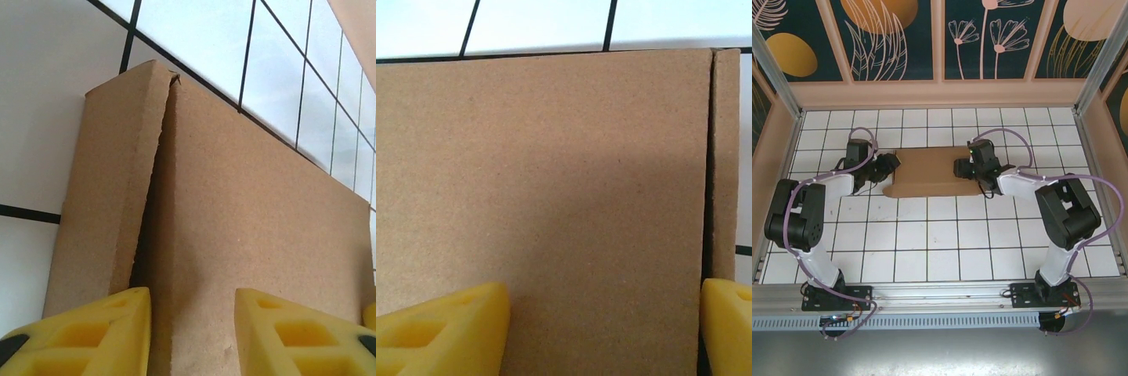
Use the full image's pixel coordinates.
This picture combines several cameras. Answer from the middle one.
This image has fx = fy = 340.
(1) Could you tell me the side and height adjustment to line the gripper up with the narrow edge strip at [725, 155] in cm? No need to be exact. Don't use digits.
Solution: four centimetres right, three centimetres up
(2) Along the line the hand is pointing, how far ahead of the fingertips does the narrow edge strip at [725, 155] lie in cm? No need to be exact. Don't use digits.
Solution: three centimetres
